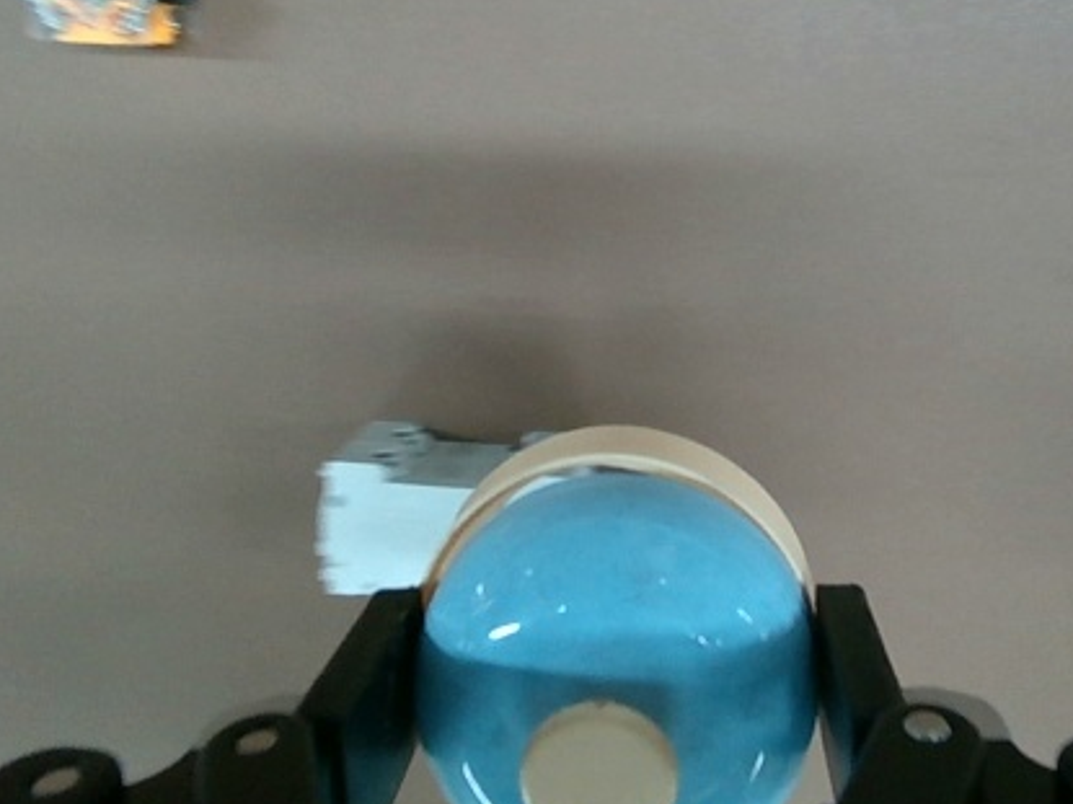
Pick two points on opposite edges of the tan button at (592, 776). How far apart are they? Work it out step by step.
Physical span ≈ 1.8 cm
Opposite edges: (523, 776), (676, 776)
Apparent span = 676 - 523 = 153 px
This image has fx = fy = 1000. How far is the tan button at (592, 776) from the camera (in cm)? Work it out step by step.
Depth = focal length · physical span / apparent span = 1000 · 1.8 / 153 = 11.8 cm
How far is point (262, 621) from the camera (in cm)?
34.1
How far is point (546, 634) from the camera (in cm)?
12.6
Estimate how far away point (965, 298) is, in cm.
30.5
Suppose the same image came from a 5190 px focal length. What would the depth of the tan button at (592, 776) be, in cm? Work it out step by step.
Depth = focal length · physical span / apparent span = 5190 · 1.8 / 153 = 61.1 cm
